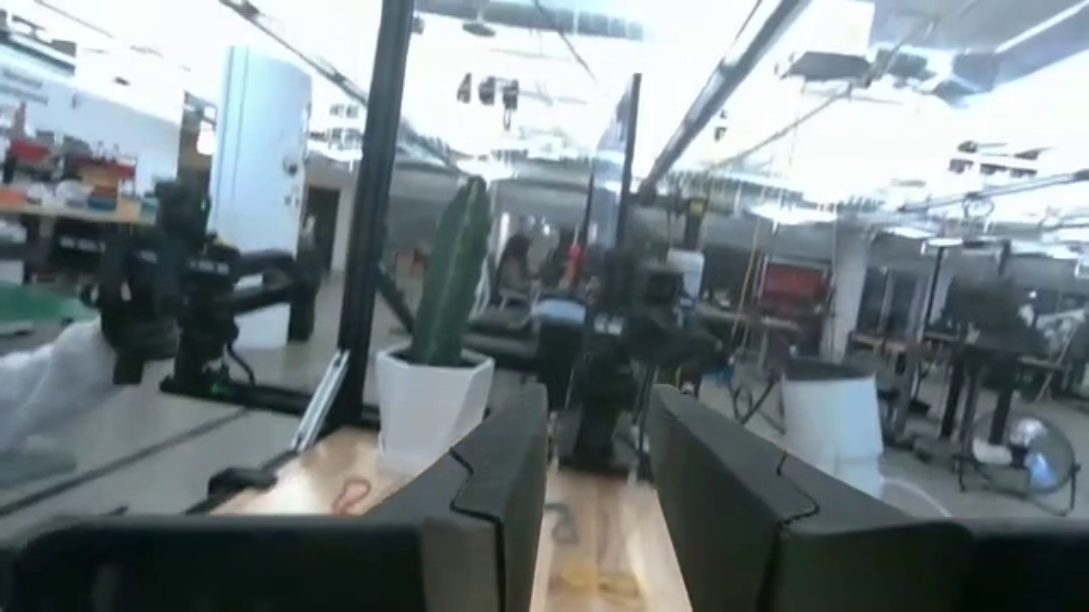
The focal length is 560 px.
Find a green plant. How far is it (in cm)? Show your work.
Position in the image: (460, 249)
Edges: (431, 365), (477, 177)
Size in pixels = sqrt((477 - 431)^2 + (365 - 177)^2) = 194 px
True size ≈ 23.1 cm
Depth = focal length * true size / size in pixels = 560 * 23.1 / 194 = 66.7 cm
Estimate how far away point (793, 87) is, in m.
3.991
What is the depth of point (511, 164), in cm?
451.4
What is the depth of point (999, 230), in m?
4.306
